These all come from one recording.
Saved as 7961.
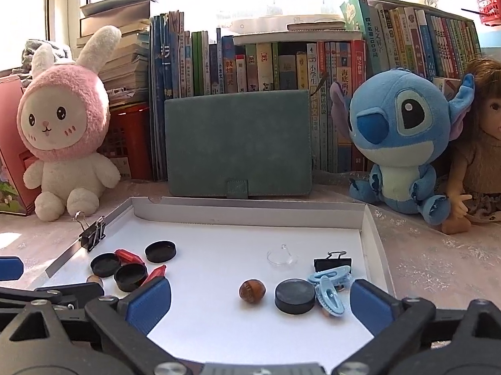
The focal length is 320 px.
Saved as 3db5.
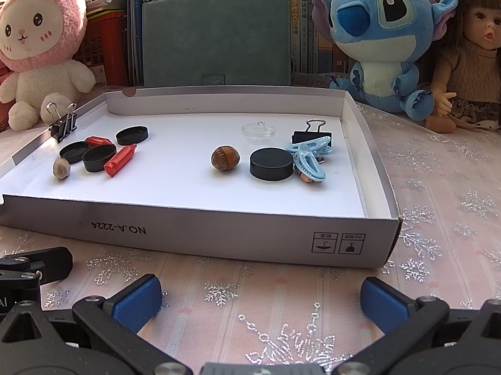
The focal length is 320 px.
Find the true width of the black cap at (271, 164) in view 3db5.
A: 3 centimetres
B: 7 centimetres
A: 3 centimetres

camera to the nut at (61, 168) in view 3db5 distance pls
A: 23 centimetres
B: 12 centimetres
A: 23 centimetres

